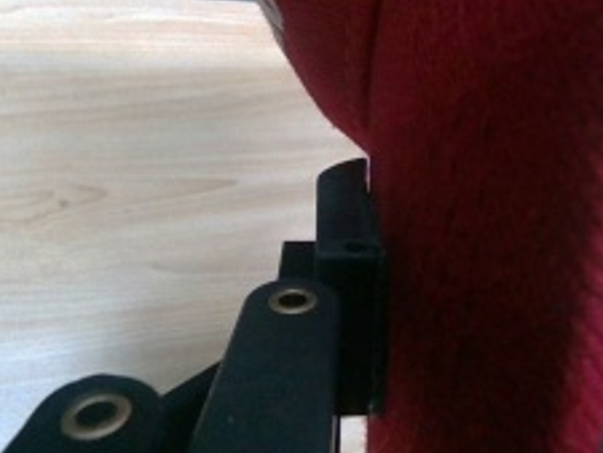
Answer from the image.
the red fabric seen at (x=515, y=175) depth - 56 mm
the point at (x=438, y=143) depth - 68 mm
the point at (x=46, y=146) depth - 317 mm
the point at (x=282, y=322) depth - 72 mm
the point at (x=505, y=419) depth - 62 mm
